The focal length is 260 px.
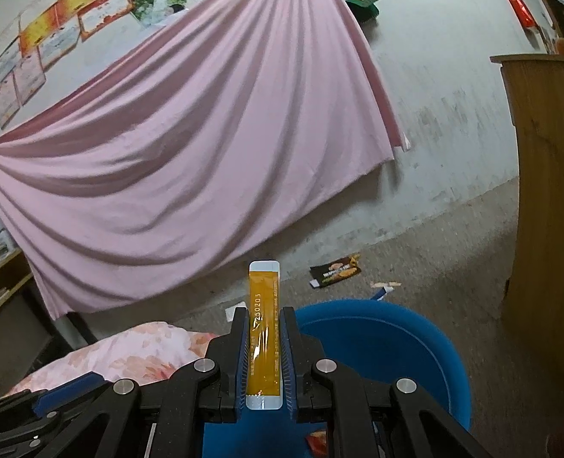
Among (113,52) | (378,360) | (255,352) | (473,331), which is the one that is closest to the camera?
(255,352)

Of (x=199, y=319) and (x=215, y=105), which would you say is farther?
(x=199, y=319)

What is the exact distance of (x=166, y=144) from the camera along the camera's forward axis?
33.89 inches

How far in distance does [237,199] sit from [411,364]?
0.829m

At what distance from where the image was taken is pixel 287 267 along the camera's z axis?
1.163m

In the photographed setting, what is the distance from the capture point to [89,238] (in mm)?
861

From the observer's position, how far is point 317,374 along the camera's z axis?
0.234ft

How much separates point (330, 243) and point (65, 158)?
1223mm

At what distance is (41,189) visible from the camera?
77.9 centimetres

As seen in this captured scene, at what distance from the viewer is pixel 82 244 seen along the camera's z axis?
0.849 meters

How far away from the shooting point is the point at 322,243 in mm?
1151

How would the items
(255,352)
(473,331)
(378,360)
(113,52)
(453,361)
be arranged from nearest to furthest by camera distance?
(255,352) → (453,361) → (378,360) → (473,331) → (113,52)

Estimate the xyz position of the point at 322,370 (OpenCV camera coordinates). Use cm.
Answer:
(1.3, 4.3, 7.2)

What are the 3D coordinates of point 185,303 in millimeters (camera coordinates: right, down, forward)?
(-449, 346, 1135)

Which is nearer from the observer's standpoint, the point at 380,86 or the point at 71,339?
the point at 380,86

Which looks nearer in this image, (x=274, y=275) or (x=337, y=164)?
(x=274, y=275)

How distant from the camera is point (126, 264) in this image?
3.031ft

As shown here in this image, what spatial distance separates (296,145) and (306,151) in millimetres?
41

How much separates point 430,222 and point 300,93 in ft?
2.857

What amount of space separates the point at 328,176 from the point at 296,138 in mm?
191

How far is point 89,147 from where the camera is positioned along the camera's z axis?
0.803 m

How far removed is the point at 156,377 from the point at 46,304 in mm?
1174

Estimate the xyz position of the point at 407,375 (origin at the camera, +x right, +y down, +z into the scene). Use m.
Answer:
(0.128, 0.142, 0.210)
